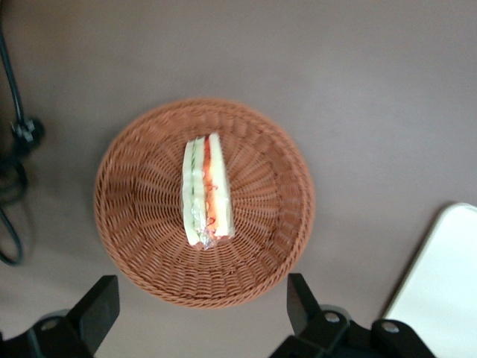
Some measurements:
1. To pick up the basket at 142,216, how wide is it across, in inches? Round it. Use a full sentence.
The real-world width of the basket at 142,216 is close to 12 in.
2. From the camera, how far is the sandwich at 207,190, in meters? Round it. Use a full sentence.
The sandwich at 207,190 lies at roughly 0.35 m from the camera.
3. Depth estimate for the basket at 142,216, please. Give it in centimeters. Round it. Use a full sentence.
The estimated depth of the basket at 142,216 from the camera is 43 cm.
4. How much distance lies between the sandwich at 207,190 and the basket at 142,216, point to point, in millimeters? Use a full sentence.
The estimated distance from the basket at 142,216 to the sandwich at 207,190 is 138 mm.
